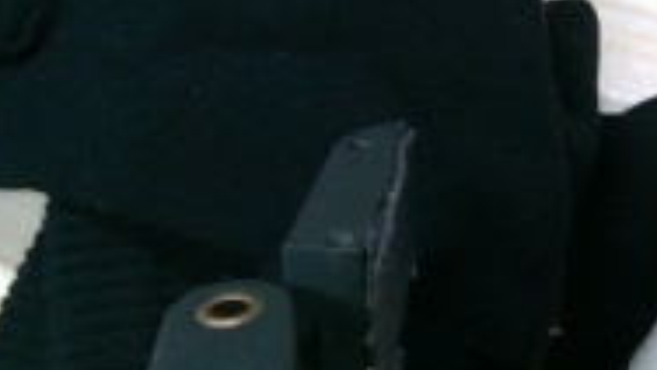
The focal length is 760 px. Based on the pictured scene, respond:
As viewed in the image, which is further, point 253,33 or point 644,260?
point 253,33

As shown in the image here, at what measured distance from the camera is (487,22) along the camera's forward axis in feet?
0.423

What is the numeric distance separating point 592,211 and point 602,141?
17mm

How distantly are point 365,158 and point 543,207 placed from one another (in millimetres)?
34

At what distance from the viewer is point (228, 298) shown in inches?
2.88

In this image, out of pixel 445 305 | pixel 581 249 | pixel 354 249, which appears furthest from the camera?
pixel 581 249

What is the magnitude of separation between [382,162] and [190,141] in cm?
5.6

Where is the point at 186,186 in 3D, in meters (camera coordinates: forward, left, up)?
(0.131, 0.022, 0.000)

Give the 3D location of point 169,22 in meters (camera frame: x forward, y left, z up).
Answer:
(0.163, 0.032, 0.034)

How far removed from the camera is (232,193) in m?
0.128

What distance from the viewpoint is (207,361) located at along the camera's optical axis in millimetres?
65

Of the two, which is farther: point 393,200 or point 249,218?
point 249,218

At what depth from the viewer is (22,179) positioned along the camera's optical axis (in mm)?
148

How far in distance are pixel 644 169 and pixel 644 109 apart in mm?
19

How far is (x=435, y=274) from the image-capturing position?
11.4 centimetres

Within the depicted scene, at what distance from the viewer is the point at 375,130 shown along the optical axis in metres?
0.100

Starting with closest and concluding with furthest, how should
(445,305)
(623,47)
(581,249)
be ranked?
(445,305)
(581,249)
(623,47)

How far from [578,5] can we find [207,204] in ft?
0.303

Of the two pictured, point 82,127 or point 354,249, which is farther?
point 82,127

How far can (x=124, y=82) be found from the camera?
0.157 metres

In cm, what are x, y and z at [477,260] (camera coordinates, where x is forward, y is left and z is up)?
(11.3, -2.2, -1.1)

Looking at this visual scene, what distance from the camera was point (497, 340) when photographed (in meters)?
0.107

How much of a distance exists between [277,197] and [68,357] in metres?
0.040
